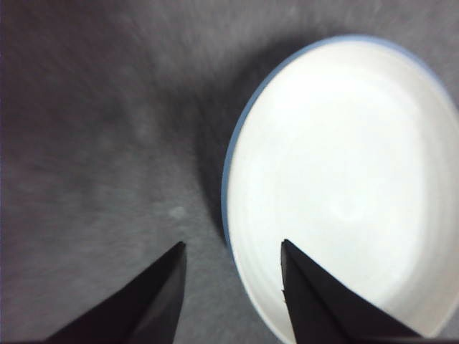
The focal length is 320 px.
How far would my fingertips travel in a straight line to get to the white plate at 341,164?
About 140 mm
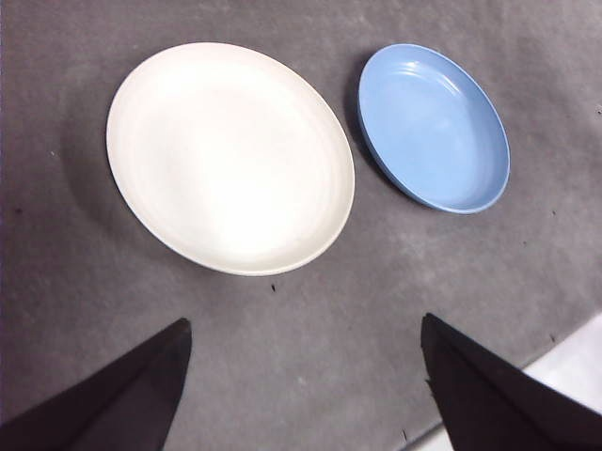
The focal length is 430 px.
How far would my fingertips travel in a straight line to get to the white plate at 230,160?
About 260 mm
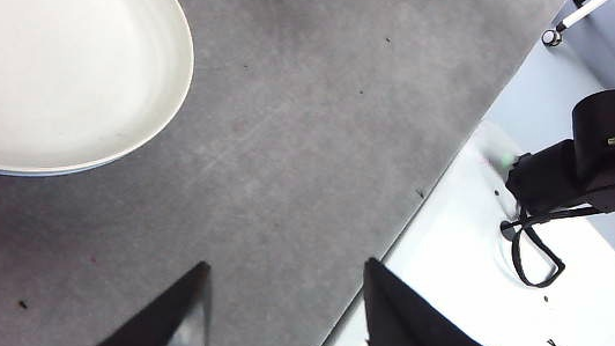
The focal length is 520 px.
How far would my fingertips travel in a straight line to get to the white plate at 53,51?
About 274 mm
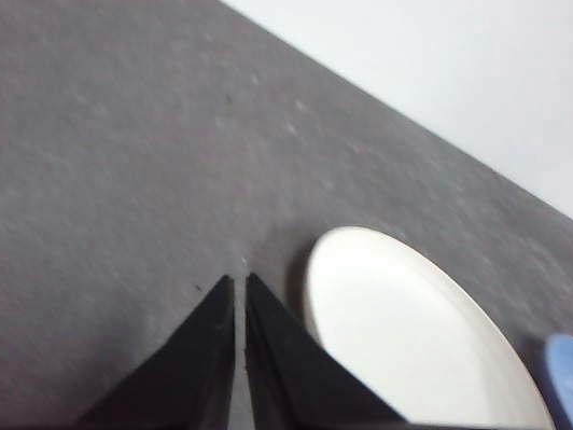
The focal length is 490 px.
How far would my fingertips travel in a straight line to get to the white plate at 385,310?
About 266 mm
